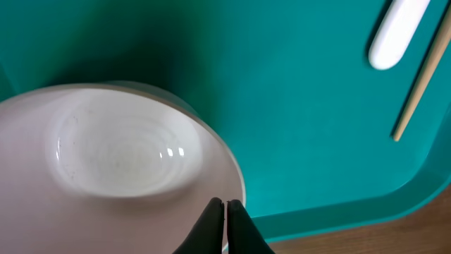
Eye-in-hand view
> If the gripper moves 3.7 cm in the direction it points, is it still short of the chopstick, or not?
(a) Yes
(b) No
(a)
> Which side of the fingers is the teal tray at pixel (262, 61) on, and how far over?
(a) left: 2.1 cm
(b) right: 2.1 cm
(b)
> Find the gripper displacement, left-right and up-down in the camera view, that aligns it with the chopstick.
(a) left: 12.5 cm; down: 4.3 cm
(b) right: 12.5 cm; down: 4.3 cm
(c) right: 12.5 cm; up: 4.3 cm
(d) left: 12.5 cm; up: 4.3 cm
(c)
> How far vertically does the teal tray sit from the gripper's forward line, in the gripper's own frame?
(a) up: 4.9 cm
(b) down: 4.9 cm
(a)
> Advance the TCP 10 cm along its approach direction: would it remain short of the teal tray?
(a) No
(b) Yes
(a)
